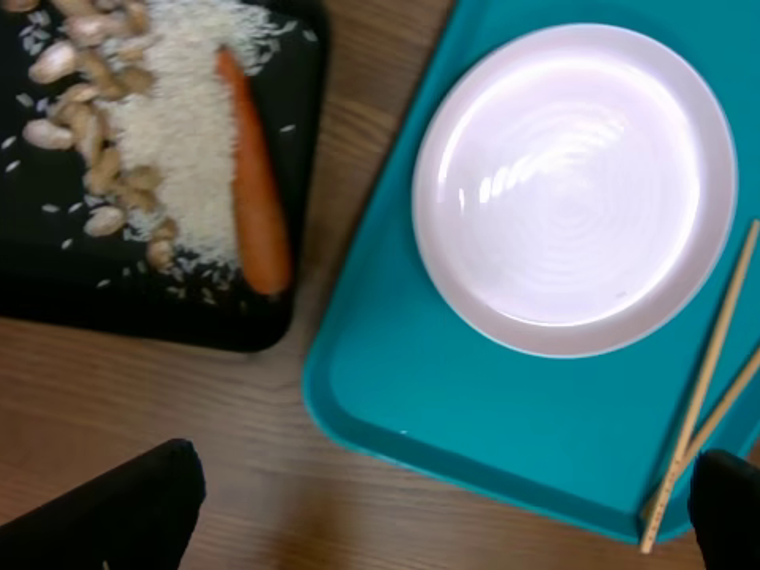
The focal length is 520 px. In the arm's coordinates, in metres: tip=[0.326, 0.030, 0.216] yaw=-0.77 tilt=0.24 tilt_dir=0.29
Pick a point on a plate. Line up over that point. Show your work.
Plate: at (575, 189)
Spot straight below the gripper: (402, 253)
Gap right in the image ≈ 0.102 m
Gap up in the image ≈ 0.038 m
Image right, in the arm's axes = (cos(yaw), sin(yaw)) = (cos(-0.77), sin(-0.77)) = (0.718, -0.696)
Image up, in the arm's axes = (-sin(yaw), cos(yaw)) = (0.696, 0.718)
Move = gap right × image right + gap up × image up = 0.102 × (0.718, -0.696) + 0.038 × (0.696, 0.718) = (0.100, -0.044) m
New position = tip + move = (0.326, 0.030) + (0.100, -0.044) = (0.426, -0.014) m
Distance to move = √(0.100² + (-0.044)²) = 0.109 m
Lined up to begin with (within 0.02 m)? 0.109 ≥ 0.02, so no
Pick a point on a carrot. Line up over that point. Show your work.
Carrot: at (265, 250)
Spot straight below the gripper: (402, 253)
Gap right in the image ≈ -0.073 m
Gap up in the image ≈ 0.007 m
Image right, in the arm's axes = (cos(yaw), sin(yaw)) = (cos(-0.77), sin(-0.77)) = (0.718, -0.696)
Image up, in the arm's axes = (-sin(yaw), cos(yaw)) = (0.696, 0.718)
Move = gap right × image right + gap up × image up = -0.073 × (0.718, -0.696) + 0.007 × (0.696, 0.718) = (-0.048, 0.056) m
New position = tip + move = (0.326, 0.030) + (-0.048, 0.056) = (0.278, 0.086) m
Distance to move = √((-0.048)² + 0.056²) = 0.074 m
Lined up to begin with (within 0.02 m)? 0.074 ≥ 0.02, so no
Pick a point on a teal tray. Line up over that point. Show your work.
Teal tray: at (547, 433)
Spot straight below the gripper: (402, 253)
Gap right in the image ≈ 0.097 m
Gap up in the image ≈ -0.126 m
Image right, in the arm's axes = (cos(yaw), sin(yaw)) = (cos(-0.77), sin(-0.77)) = (0.718, -0.696)
Image up, in the arm's axes = (-sin(yaw), cos(yaw)) = (0.696, 0.718)
Move = gap right × image right + gap up × image up = 0.097 × (0.718, -0.696) + (-0.126) × (0.696, 0.718) = (-0.018, -0.158) m
New position = tip + move = (0.326, 0.030) + (-0.018, -0.158) = (0.308, -0.128) m
Distance to move = √((-0.018)² + (-0.158)²) = 0.159 m
Lined up to begin with (within 0.02 m)? 0.159 ≥ 0.02, so no
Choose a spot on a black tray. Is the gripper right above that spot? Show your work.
Black tray: at (19, 277)
Spot straight below the gripper: (402, 253)
Gap right in the image ≈ -0.214 m
Gap up in the image ≈ -0.012 m
Image right, in the arm's axes = (cos(yaw), sin(yaw)) = (cos(-0.77), sin(-0.77)) = (0.718, -0.696)
Image up, in the arm's axes = (-sin(yaw), cos(yaw)) = (0.696, 0.718)
Move = gap right × image right + gap up × image up = -0.214 × (0.718, -0.696) + (-0.012) × (0.696, 0.718) = (-0.162, 0.140) m
New position = tip + move = (0.326, 0.030) + (-0.162, 0.140) = (0.164, 0.170) m
Distance to move = √((-0.162)² + 0.140²) = 0.214 m
Lined up (within 0.02 m)? 0.214 ≥ 0.02, so no
